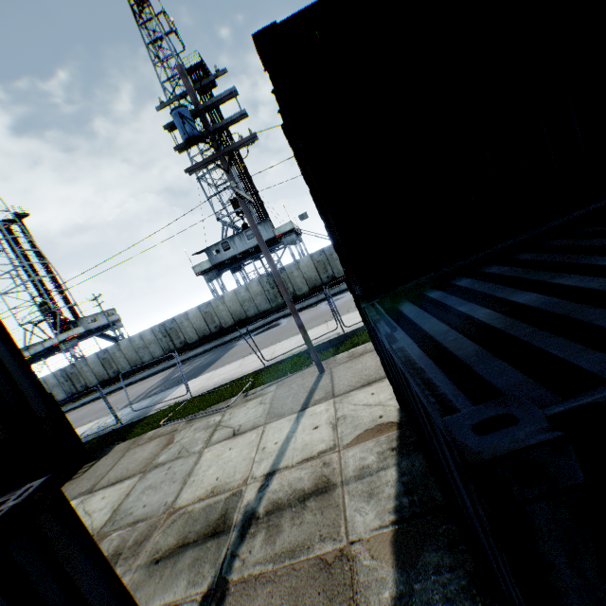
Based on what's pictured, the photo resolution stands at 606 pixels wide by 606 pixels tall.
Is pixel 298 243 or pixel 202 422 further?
pixel 298 243

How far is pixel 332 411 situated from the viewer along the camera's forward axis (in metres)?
7.43

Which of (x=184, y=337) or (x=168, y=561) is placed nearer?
(x=168, y=561)

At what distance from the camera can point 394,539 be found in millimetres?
3904

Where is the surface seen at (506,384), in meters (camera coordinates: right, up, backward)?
(0.90, -0.36, -1.35)

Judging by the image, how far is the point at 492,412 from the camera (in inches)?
42.5

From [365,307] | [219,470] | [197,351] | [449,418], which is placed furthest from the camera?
[197,351]

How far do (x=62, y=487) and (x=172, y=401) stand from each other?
16.0 ft

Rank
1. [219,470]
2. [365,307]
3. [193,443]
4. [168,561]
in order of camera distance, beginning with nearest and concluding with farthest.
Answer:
[365,307]
[168,561]
[219,470]
[193,443]

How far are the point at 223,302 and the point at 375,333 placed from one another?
81.4 feet

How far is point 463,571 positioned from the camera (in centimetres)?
327

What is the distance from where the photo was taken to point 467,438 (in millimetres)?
1020

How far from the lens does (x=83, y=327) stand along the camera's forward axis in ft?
129

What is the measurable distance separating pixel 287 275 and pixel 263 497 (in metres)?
21.3

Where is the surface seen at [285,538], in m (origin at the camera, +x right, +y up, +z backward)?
(-0.27, -3.59, -4.62)

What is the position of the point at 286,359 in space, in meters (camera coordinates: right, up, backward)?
(-0.72, -2.45, -13.16)

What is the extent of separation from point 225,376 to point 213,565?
10093mm

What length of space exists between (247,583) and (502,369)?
4827 millimetres

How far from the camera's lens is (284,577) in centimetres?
406

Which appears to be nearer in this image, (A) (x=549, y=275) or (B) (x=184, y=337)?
(A) (x=549, y=275)

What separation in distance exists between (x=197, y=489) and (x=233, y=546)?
233 cm

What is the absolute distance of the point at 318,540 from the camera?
171 inches

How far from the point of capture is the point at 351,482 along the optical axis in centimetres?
509
